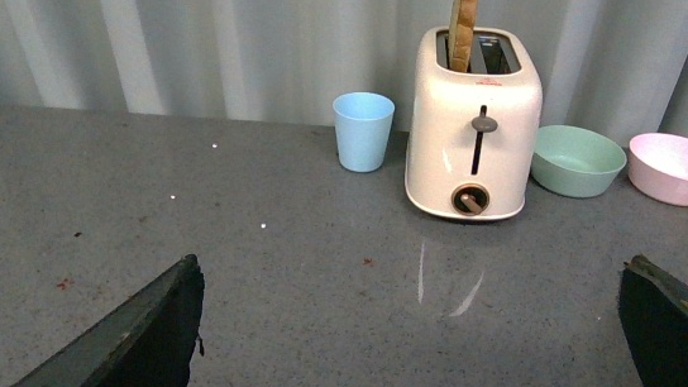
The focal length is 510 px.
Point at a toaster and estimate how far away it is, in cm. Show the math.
Location: (474, 116)
Edges: (413, 117), (536, 130)
Size in pixels = √((536 - 413)² + (130 - 117)²) = 124 px
True size ≈ 12.5 cm
Depth = focal length · true size / size in pixels = 510 · 12.5 / 124 = 51.4 cm
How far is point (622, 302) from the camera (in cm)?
9.8
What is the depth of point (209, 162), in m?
0.663
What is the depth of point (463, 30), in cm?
53.6
